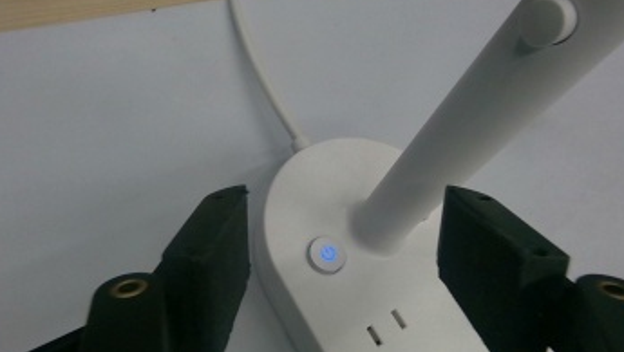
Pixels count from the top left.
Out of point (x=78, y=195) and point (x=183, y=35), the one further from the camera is point (x=183, y=35).
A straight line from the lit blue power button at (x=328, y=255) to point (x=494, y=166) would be 0.155 m long.
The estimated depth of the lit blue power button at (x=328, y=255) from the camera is 0.158 m.
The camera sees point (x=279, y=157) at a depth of 0.217 m.
